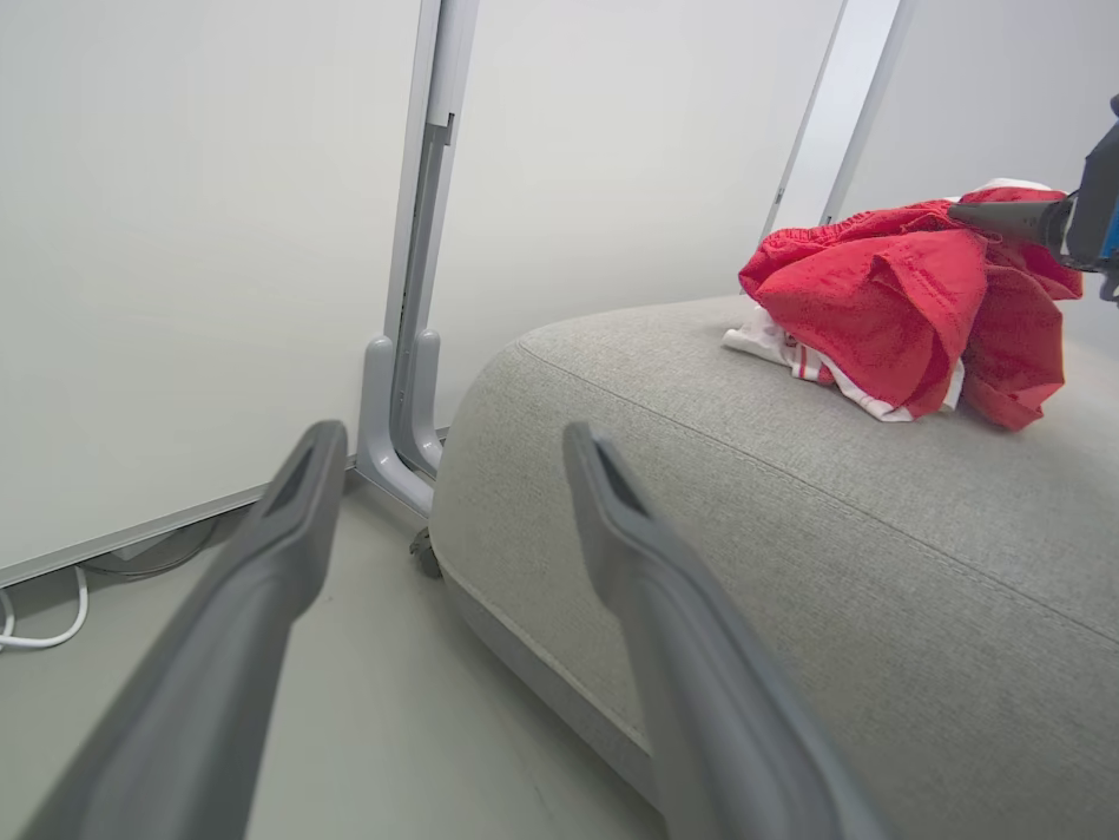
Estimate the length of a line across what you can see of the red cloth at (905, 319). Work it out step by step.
Actual size ~ 12.8 cm
Edge pixels: (870, 393), (953, 220)
Size in pixels = sqrt((953 - 870)**2 + (393 - 220)**2) = 192 px
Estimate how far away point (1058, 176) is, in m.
0.984
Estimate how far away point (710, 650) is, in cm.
6.1
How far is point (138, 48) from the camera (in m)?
0.413
